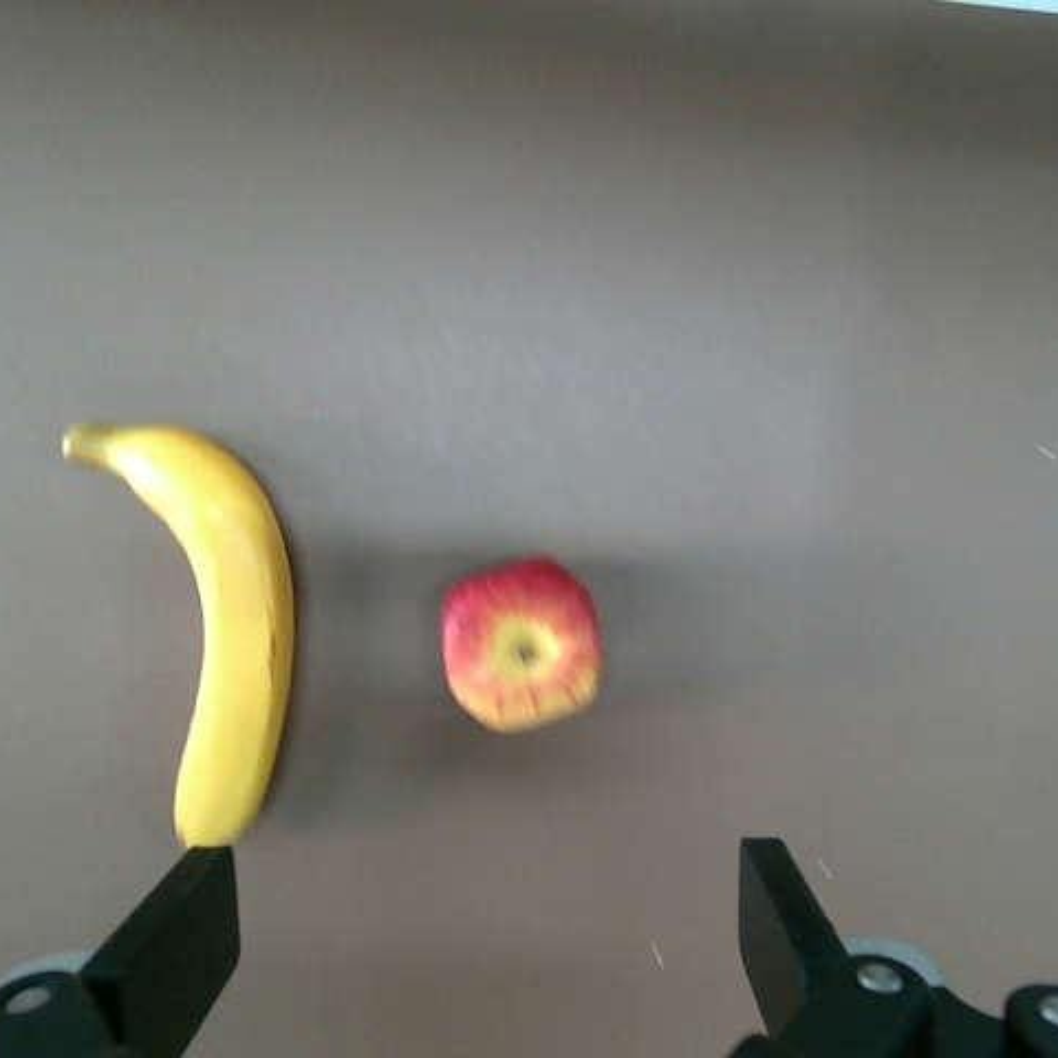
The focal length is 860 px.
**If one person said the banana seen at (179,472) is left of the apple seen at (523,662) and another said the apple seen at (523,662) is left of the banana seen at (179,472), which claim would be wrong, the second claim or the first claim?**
the second claim

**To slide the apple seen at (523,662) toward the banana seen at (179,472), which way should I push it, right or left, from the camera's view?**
left

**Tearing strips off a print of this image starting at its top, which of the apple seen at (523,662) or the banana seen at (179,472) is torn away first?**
the banana

